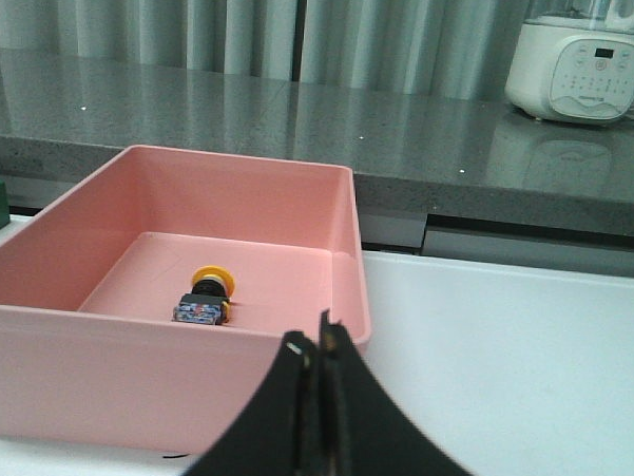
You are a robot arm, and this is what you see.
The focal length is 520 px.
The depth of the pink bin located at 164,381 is 30.0 cm.
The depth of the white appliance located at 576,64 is 90.4 cm.
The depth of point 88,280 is 46.4 cm.
